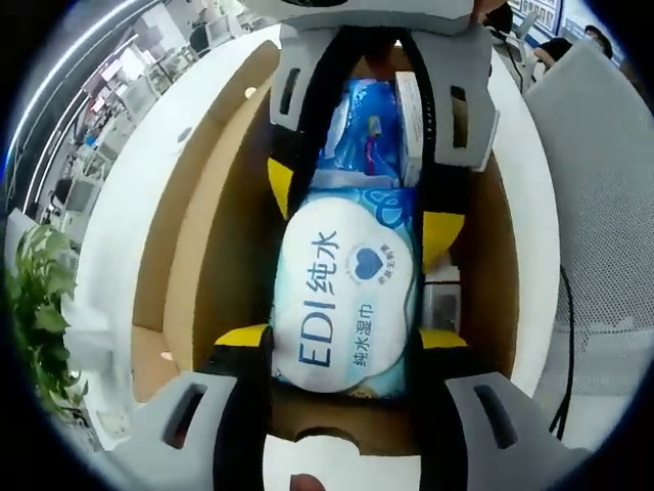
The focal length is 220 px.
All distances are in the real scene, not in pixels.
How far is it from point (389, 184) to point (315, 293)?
3.52 inches

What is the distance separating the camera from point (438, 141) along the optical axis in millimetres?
73

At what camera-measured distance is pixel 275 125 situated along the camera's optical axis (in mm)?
106

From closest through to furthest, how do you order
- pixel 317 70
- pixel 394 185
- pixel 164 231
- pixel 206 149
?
pixel 317 70 → pixel 394 185 → pixel 164 231 → pixel 206 149

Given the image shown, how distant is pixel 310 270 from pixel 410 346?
6.7 cm

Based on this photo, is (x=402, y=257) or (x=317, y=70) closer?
(x=317, y=70)

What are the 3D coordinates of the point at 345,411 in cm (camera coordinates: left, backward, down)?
(-0.5, -8.7, 9.2)

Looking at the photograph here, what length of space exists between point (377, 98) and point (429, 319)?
17.5cm

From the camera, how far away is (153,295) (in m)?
0.17

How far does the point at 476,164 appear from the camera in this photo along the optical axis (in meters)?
0.07

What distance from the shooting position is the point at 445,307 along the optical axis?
11.8 cm

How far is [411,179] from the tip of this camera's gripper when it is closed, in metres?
0.11

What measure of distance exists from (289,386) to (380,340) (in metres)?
0.06

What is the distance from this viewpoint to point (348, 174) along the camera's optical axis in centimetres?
13.9

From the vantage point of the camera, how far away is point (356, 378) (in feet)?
0.31

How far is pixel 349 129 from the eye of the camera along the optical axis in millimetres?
143

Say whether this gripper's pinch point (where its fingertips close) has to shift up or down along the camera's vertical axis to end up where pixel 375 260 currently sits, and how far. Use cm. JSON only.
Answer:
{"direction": "up", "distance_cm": 3.9}

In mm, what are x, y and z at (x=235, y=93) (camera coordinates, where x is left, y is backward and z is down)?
(128, -209, -182)

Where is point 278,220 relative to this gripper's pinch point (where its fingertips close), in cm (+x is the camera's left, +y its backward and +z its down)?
(4.2, -3.7, -6.3)

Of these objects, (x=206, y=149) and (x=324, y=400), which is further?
(x=206, y=149)

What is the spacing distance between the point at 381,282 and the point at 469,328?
2.89 inches

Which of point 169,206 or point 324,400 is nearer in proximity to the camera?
point 324,400

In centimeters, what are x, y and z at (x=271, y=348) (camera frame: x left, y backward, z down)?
(3.5, -10.3, 6.0)

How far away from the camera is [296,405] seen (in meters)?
0.09

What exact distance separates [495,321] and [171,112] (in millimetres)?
753

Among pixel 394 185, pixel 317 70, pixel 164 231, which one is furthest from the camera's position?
pixel 164 231

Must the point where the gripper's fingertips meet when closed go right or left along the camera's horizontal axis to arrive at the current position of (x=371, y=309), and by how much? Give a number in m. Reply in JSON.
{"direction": "right", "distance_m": 0.020}
